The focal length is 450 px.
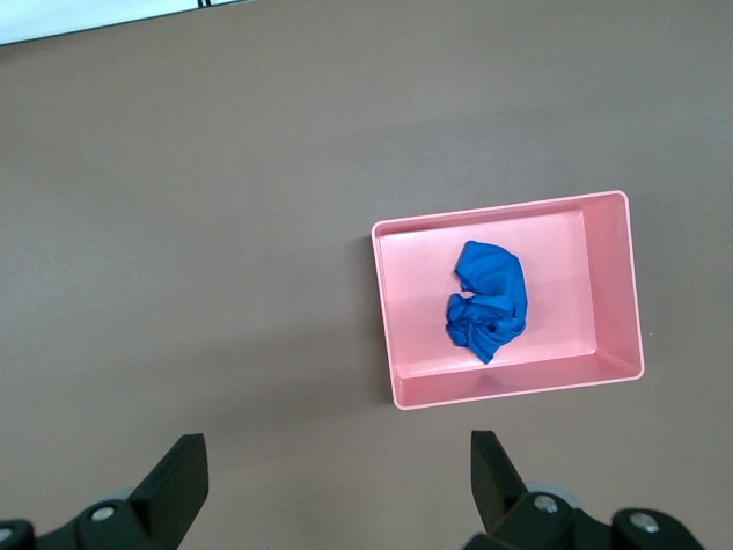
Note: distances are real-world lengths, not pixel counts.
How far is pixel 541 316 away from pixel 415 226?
0.232m

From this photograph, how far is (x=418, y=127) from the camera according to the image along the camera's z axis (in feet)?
2.122

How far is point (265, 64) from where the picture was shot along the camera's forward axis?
0.645 metres

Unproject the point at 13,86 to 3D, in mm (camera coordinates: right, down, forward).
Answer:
(-516, -276, 653)

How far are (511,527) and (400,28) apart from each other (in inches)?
26.74

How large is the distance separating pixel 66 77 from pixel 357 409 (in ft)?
2.130

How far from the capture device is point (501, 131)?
0.645 meters

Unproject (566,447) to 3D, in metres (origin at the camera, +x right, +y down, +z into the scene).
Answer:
(0.304, 0.262, 0.672)

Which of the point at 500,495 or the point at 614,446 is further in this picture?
the point at 614,446

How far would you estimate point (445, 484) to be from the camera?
678mm

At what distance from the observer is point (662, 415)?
666 mm

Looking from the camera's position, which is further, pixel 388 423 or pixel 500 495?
pixel 388 423

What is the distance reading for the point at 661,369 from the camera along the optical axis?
2.172 feet

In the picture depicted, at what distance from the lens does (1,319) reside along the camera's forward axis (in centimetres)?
67.4

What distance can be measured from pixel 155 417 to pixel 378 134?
0.540 meters

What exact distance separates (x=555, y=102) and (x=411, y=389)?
18.12 inches

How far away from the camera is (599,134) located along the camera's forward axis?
643mm

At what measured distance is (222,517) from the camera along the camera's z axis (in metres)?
0.687

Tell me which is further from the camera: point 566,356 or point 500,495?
point 566,356

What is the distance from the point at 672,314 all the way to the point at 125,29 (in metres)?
0.903

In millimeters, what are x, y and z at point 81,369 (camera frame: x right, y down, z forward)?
(-433, 144, 677)
